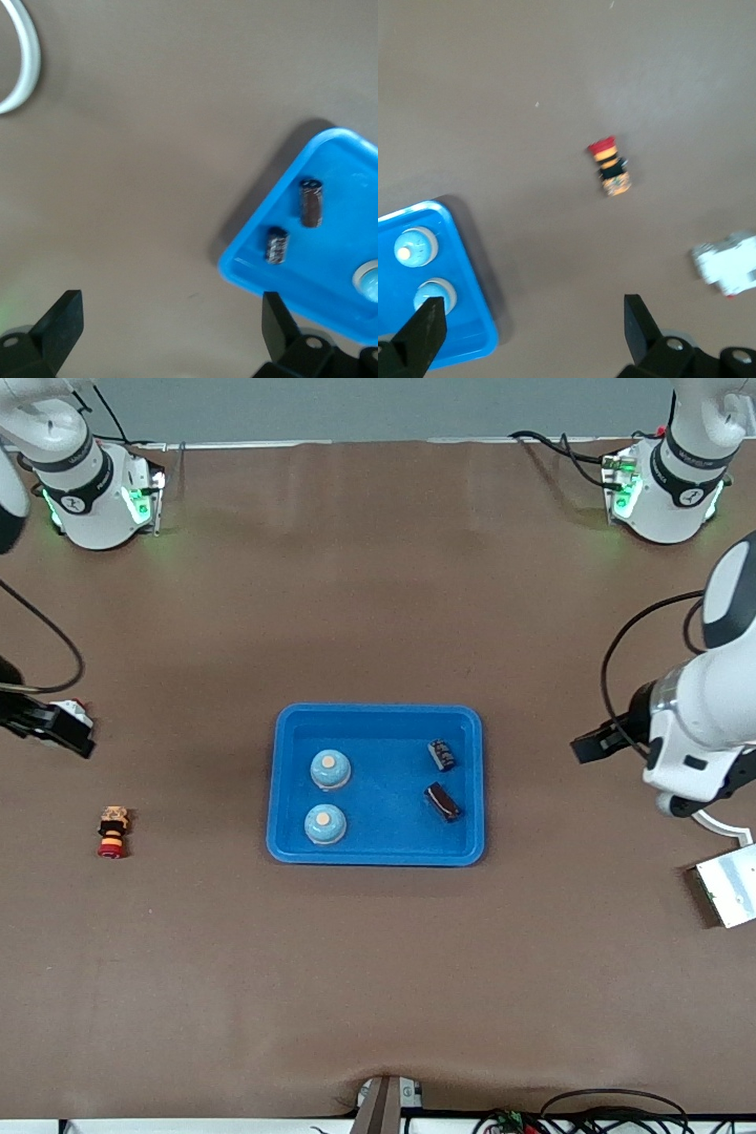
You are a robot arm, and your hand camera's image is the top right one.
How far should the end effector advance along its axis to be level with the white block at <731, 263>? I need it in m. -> 0.231 meters in the pointing direction.
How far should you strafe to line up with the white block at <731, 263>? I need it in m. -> Estimate: 0.249 meters right.
